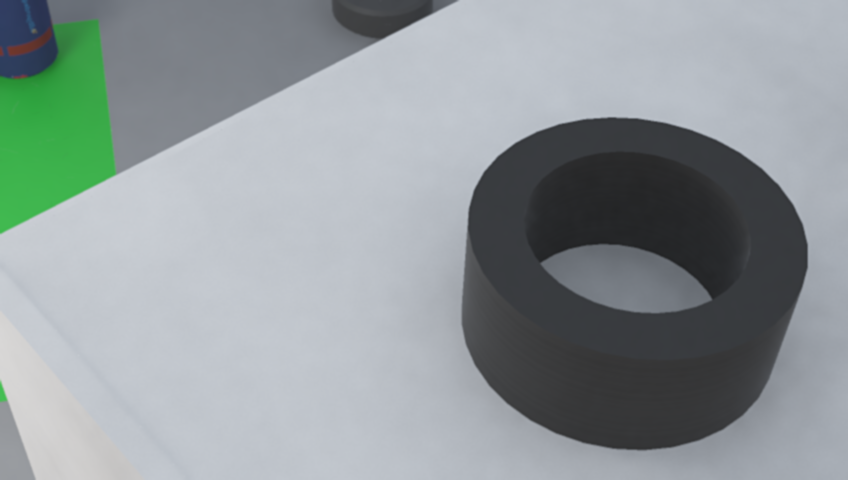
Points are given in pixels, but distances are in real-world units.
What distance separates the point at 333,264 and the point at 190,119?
0.765m

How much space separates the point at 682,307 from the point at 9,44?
0.913 metres

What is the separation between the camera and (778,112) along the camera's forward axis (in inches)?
21.26

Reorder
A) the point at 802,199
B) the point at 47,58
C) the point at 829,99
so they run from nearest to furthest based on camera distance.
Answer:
the point at 802,199 → the point at 829,99 → the point at 47,58

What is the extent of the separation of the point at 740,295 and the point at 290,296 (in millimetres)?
161

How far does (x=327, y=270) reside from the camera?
46.9 cm

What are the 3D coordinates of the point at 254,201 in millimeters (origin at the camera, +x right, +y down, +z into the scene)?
(-67, -15, 494)

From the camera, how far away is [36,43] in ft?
3.981

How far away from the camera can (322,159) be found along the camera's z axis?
1.679 feet

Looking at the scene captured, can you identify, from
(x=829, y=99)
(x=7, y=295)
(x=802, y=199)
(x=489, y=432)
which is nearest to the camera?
(x=489, y=432)

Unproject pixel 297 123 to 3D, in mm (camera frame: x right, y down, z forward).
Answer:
(-53, -49, 527)

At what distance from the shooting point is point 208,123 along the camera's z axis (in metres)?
1.198

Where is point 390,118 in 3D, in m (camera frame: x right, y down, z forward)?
(-0.014, -0.052, 0.531)

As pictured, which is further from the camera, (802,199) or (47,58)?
(47,58)

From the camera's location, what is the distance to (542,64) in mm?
559

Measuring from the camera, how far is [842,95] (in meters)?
0.549

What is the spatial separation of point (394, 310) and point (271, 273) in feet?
0.162

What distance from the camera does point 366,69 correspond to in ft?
1.815

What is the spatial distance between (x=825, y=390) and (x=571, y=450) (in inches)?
3.72

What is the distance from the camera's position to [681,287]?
46.8 cm

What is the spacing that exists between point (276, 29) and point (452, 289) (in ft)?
2.916

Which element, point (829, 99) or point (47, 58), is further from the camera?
point (47, 58)

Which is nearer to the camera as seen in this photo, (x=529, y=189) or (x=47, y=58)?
(x=529, y=189)
